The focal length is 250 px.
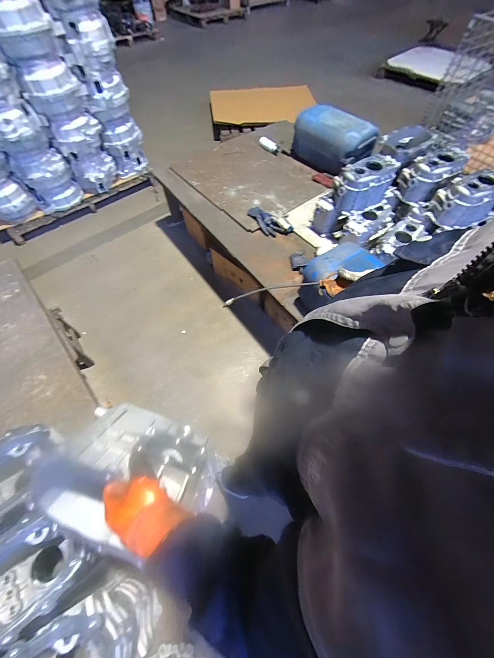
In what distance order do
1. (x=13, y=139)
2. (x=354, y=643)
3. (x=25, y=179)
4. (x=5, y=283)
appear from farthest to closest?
(x=25, y=179) → (x=13, y=139) → (x=5, y=283) → (x=354, y=643)

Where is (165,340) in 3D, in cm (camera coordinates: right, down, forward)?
(-49.7, 7.2, 152.9)

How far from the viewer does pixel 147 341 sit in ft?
5.015

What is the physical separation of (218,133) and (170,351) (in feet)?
6.692

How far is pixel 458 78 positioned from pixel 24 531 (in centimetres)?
287.8

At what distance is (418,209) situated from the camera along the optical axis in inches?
44.00

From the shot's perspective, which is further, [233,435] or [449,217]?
[233,435]

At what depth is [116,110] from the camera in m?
1.650

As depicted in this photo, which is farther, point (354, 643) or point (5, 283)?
point (5, 283)

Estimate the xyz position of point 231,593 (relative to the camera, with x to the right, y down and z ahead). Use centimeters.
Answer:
(-1.5, 24.6, 23.2)

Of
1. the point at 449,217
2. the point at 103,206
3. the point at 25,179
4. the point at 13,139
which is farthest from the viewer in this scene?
the point at 103,206

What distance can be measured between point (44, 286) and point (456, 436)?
2.050 m

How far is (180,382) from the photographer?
4.543 ft

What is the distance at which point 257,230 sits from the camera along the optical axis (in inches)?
51.24

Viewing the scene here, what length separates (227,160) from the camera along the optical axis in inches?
61.69

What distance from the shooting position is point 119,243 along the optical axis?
1.816 meters

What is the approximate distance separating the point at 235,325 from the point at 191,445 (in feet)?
3.731

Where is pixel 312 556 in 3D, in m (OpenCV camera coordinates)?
(0.038, 0.130, 0.143)

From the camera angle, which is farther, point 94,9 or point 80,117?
point 80,117

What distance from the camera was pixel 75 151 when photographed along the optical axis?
1.694 meters

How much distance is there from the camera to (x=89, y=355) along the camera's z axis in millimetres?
1433

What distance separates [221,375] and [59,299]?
1.132 meters

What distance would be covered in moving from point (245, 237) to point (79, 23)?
139.7 centimetres
